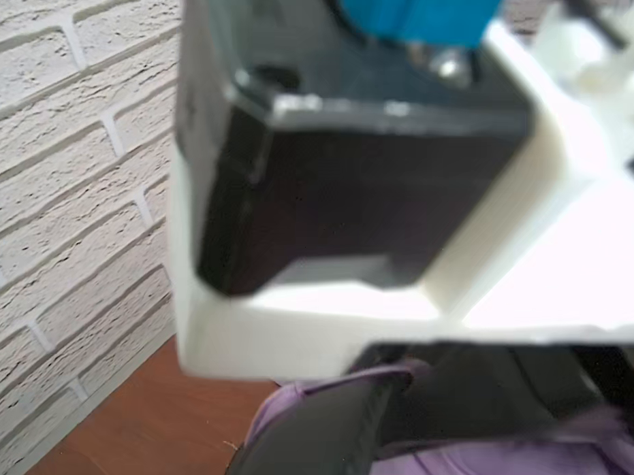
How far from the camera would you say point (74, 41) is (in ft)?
1.41

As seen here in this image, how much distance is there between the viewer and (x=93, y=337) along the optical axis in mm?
528

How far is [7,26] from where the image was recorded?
38.0 cm

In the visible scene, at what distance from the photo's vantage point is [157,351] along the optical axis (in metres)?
0.56

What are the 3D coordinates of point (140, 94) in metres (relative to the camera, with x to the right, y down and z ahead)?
(-0.202, -0.150, 0.505)

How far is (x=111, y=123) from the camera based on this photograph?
1.588 feet

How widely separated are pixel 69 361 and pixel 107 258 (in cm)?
12.2

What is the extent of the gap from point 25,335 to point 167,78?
0.32 m

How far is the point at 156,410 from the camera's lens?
0.49m

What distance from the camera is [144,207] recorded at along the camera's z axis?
1.795ft

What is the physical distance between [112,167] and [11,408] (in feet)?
0.89

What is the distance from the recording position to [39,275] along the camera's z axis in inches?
18.12

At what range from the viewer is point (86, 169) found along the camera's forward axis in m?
0.47

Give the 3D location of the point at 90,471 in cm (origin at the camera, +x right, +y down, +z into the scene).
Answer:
(-23.5, 22.8, 44.4)

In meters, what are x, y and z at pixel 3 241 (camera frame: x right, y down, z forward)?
(-0.310, 0.004, 0.421)

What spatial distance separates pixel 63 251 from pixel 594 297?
1.698 feet
